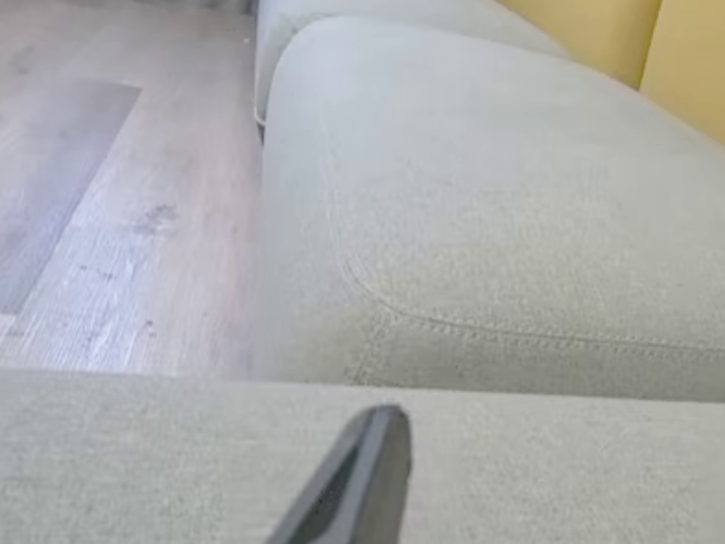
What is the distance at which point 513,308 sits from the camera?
54.1 cm

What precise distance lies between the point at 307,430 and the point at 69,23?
272.1cm

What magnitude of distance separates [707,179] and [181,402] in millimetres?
628

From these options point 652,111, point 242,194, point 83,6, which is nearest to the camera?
point 652,111

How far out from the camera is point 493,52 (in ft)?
4.365

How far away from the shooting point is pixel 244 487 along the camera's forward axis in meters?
0.280

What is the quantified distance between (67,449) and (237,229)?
1248 mm

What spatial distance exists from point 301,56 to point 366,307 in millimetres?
794

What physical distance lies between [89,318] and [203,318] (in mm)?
130

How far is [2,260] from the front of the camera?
4.270ft

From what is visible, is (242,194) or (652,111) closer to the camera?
(652,111)

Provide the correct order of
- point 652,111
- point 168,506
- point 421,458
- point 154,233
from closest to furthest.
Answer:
point 168,506
point 421,458
point 652,111
point 154,233

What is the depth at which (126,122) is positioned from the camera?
1995 mm

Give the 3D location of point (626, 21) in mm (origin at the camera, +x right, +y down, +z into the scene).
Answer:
(480, -462, 1634)

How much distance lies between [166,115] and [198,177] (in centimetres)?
41.0

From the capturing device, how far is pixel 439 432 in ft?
1.089

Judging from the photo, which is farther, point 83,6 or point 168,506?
point 83,6

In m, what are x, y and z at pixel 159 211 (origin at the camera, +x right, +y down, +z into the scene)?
(-0.309, -0.092, 1.560)

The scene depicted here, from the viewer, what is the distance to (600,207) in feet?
2.205

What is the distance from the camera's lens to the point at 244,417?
0.333m

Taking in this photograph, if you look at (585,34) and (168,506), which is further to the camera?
(585,34)

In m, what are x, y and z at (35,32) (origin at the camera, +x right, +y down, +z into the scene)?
(-0.805, -0.603, 2.604)

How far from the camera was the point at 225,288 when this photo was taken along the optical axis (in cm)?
132.0
